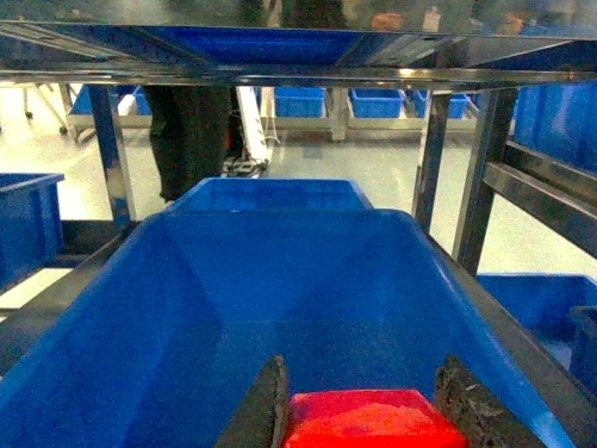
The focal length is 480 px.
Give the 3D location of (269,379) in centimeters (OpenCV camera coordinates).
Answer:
(-0.5, 2.9, 8.9)

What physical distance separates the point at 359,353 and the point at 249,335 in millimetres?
147

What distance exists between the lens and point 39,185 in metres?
0.975

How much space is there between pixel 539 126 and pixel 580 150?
14.3cm

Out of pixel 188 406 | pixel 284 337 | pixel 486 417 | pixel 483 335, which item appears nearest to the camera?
pixel 486 417

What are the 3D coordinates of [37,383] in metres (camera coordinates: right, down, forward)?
(-0.168, 0.103, 0.309)

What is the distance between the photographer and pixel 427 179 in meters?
1.030

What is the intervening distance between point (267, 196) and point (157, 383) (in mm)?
590

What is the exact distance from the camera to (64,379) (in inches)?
13.46

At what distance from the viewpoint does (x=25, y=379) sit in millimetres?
298

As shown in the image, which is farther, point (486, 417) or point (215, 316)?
point (215, 316)

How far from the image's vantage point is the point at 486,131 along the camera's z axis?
944 millimetres

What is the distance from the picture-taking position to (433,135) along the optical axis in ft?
3.297

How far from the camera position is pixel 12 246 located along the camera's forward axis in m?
0.897

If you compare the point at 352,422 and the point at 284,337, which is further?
the point at 284,337

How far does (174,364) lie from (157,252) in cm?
13.5

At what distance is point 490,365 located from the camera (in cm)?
31.9
